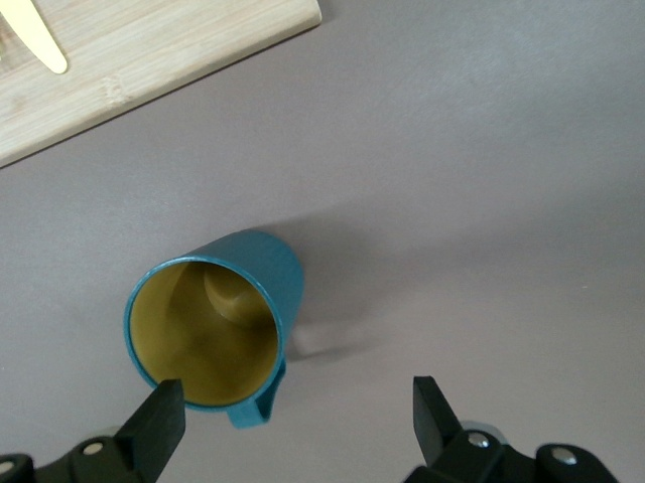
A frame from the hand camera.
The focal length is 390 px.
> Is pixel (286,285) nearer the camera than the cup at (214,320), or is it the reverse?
Pixel (286,285) is in front.
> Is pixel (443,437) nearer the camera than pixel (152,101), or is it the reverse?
Pixel (443,437) is in front.
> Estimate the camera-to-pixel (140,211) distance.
Around 27.6 centimeters.
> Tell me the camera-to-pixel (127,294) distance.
Approximately 29.0 centimeters.
